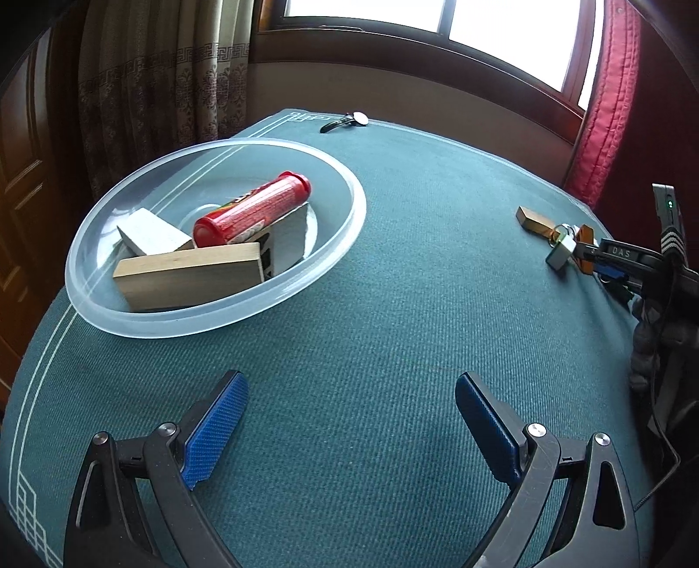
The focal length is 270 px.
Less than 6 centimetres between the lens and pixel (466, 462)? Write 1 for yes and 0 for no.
0
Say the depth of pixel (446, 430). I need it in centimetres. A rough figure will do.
About 11 centimetres
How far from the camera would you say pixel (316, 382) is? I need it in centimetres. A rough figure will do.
About 12 centimetres
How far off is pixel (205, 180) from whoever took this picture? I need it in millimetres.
About 230 millimetres
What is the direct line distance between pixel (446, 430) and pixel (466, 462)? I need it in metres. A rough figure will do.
About 0.02 metres
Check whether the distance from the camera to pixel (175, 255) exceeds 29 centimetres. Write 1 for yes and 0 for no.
0
